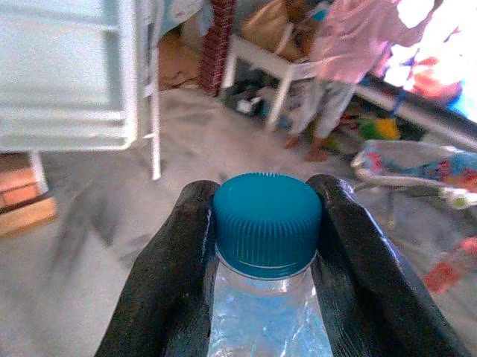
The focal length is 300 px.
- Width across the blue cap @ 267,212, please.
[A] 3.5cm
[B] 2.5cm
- B
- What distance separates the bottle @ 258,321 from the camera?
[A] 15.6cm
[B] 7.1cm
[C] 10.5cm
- C
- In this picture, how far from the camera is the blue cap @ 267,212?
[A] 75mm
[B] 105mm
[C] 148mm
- A
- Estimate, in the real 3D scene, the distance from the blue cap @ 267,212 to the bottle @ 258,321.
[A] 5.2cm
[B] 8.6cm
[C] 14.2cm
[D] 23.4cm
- A
